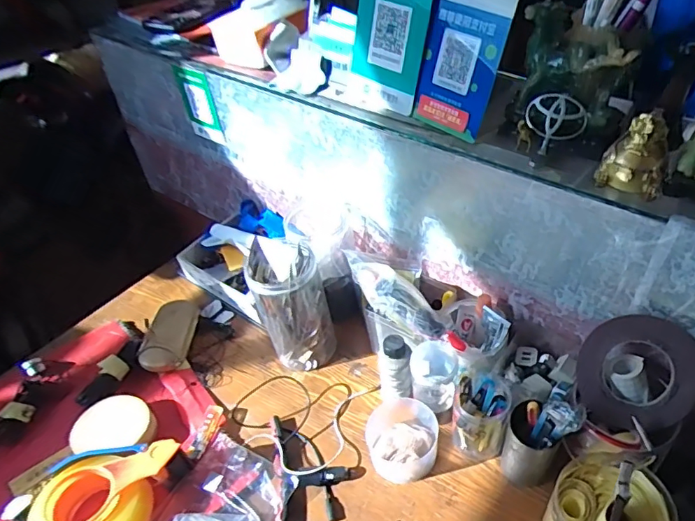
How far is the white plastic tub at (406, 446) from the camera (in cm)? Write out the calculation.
Edges: (401, 397), (401, 484)
Actual span ≈ 11.9 cm
Span in the image = 484 - 397 = 87 px
Focal length ≈ 510 px
Depth = focal length · actual span / span in the image = 510 · 11.9 / 87 = 69.8 cm
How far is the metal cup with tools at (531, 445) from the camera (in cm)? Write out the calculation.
Edges: (542, 403), (522, 486)
Actual span ≈ 10.7 cm
Span in the image = √((542 - 522)² + (486 - 403)²) = 85 px
Depth = focal length · actual span / span in the image = 510 · 10.7 / 85 = 64.2 cm
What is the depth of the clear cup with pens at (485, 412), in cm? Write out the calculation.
Edges: (487, 373), (474, 460)
Actual span ≈ 11.6 cm
Span in the image = √((487 - 474)² + (460 - 373)²) = 88 px
Depth = focal length · actual span / span in the image = 510 · 11.6 / 88 = 67.2 cm
